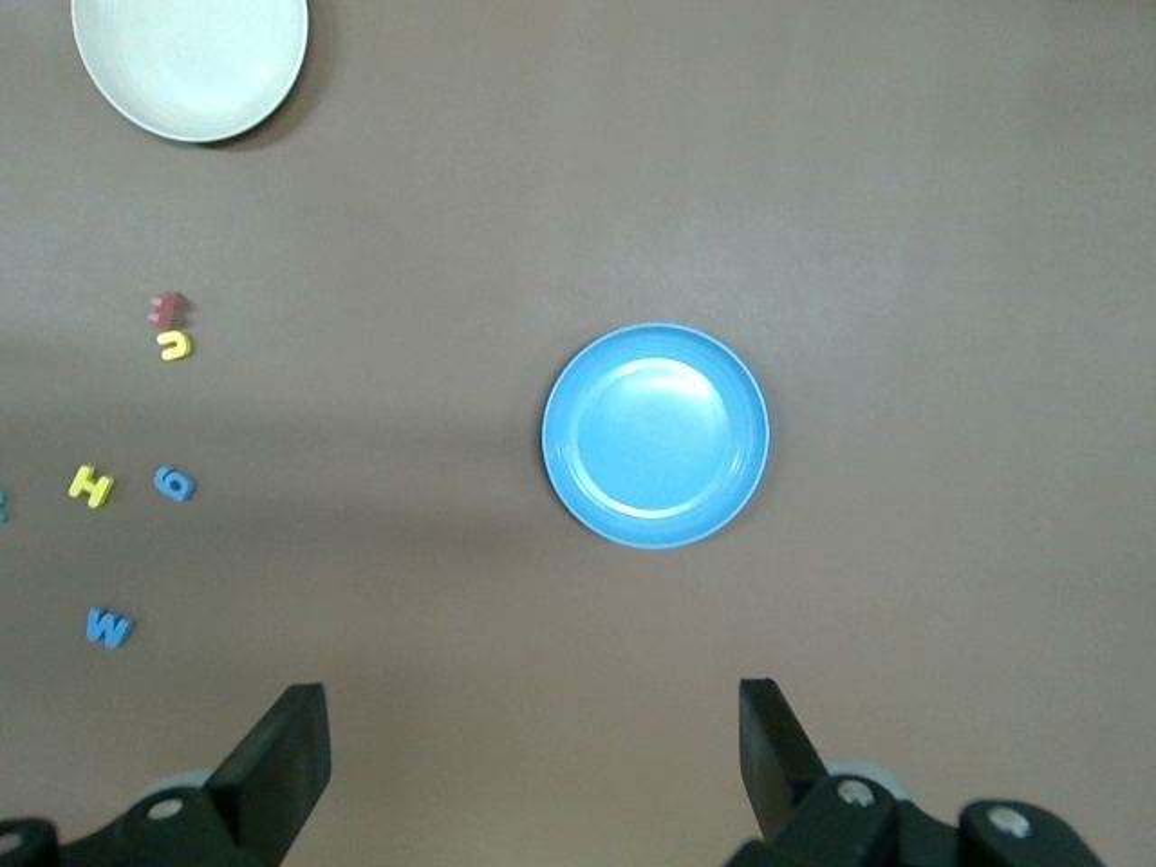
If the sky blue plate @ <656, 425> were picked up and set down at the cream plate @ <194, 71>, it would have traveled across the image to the left.
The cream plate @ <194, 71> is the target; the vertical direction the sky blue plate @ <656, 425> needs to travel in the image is up.
